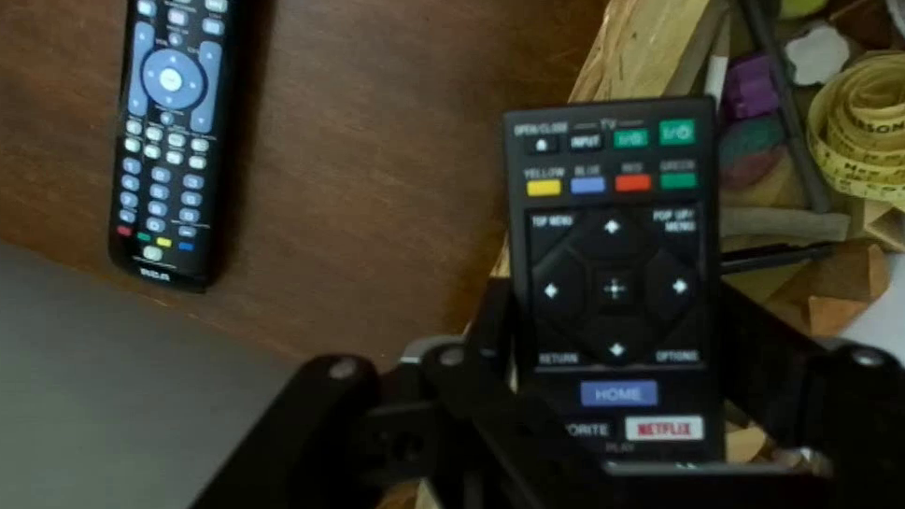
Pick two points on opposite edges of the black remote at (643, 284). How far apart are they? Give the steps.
Actual span: about 4.5 cm
Endpoints: (514, 291), (718, 281)
Span in the image = sqrt((718 - 514)^2 + (291 - 281)^2) = 204 px
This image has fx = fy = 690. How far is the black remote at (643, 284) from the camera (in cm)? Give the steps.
Depth = focal length * actual span / span in the image = 690 * 4.5 / 204 = 15.2 cm
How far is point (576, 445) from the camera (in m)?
0.09
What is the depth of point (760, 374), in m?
0.13
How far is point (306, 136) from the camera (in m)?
0.34
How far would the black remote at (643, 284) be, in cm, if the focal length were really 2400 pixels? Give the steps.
Depth = focal length * actual span / span in the image = 2400 * 4.5 / 204 = 52.9 cm
